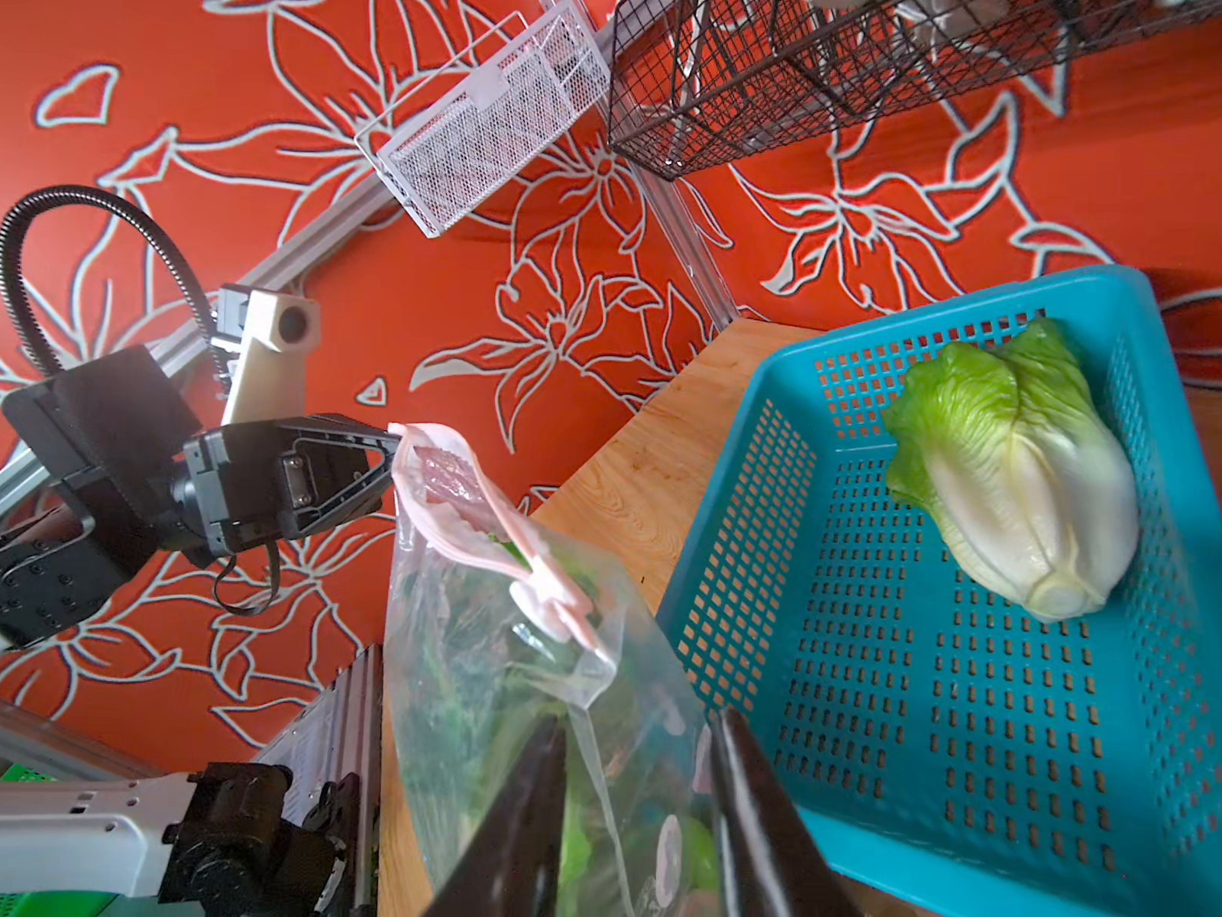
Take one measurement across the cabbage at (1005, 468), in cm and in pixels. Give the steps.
Actual span ≈ 17.3 cm
Edge pixels: (944, 348), (1080, 614)
Span in the image = √((1080 - 944)² + (614 - 348)²) = 299 px
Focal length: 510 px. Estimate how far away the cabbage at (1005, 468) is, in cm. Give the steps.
Depth = focal length × actual span / span in the image = 510 × 17.3 / 299 = 29.5 cm
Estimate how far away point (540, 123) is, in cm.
56.4
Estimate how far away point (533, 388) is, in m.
0.77
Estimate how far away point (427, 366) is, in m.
0.70
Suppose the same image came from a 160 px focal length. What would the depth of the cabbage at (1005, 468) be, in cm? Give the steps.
Depth = focal length × actual span / span in the image = 160 × 17.3 / 299 = 9.3 cm
